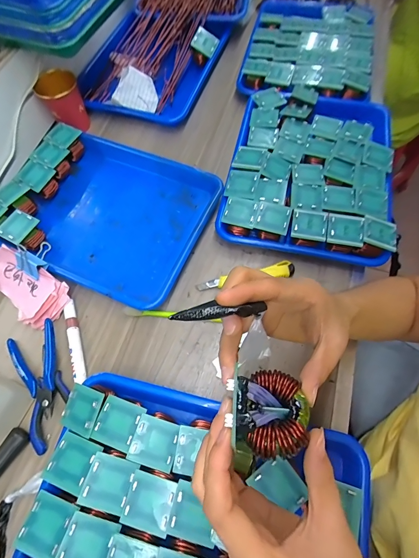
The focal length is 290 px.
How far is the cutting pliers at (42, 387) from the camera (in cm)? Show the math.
Edges: (11, 338), (39, 455)
True size across the view ≈ 15.0 cm
Size in the image = √((39 - 11)² + (455 - 338)²) = 120 px
Depth = focal length × true size / size in the image = 290 × 15.0 / 120 = 36.2 cm
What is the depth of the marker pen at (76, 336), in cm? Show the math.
Edges: (69, 300), (81, 384)
True size across the view ≈ 11.3 cm
Size in the image = √((81 - 69)² + (384 - 300)²) = 85 px
Depth = focal length × true size / size in the image = 290 × 11.3 / 85 = 38.6 cm
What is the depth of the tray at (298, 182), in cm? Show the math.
Edges: (214, 227), (396, 227)
True size across the view ≈ 28.8 cm
Size in the image = 396 - 214 = 182 px
Depth = focal length × true size / size in the image = 290 × 28.8 / 182 = 45.9 cm
